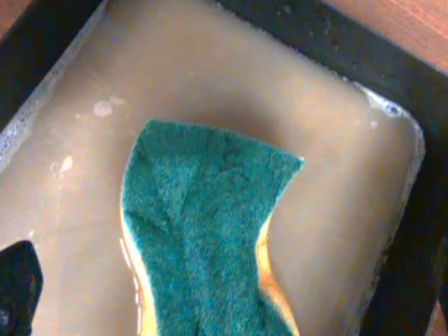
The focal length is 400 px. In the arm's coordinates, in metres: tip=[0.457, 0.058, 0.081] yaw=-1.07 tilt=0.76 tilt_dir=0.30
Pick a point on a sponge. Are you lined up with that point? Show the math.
Sponge: pixel (207, 178)
Spot straight below the gripper: (208, 252)
Gap right in the image ≈ -0.001 m
Gap up in the image ≈ 0.028 m
Image right, in the arm's axes = (cos(yaw), sin(yaw)) = (cos(-1.07), sin(-1.07)) = (0.480, -0.877)
Image up, in the arm's axes = (-sin(yaw), cos(yaw)) = (0.877, 0.480)
Move = gap right · image right + gap up · image up = -0.001 · (0.480, -0.877) + 0.028 · (0.877, 0.480) = (0.024, 0.014) m
Goal = tip + move = (0.457, 0.058) + (0.024, 0.014) = (0.481, 0.072) m
Distance to move = √(0.024² + 0.014²) = 0.028 m
Lined up (within 0.02 m)? 0.028 ≥ 0.02, so no
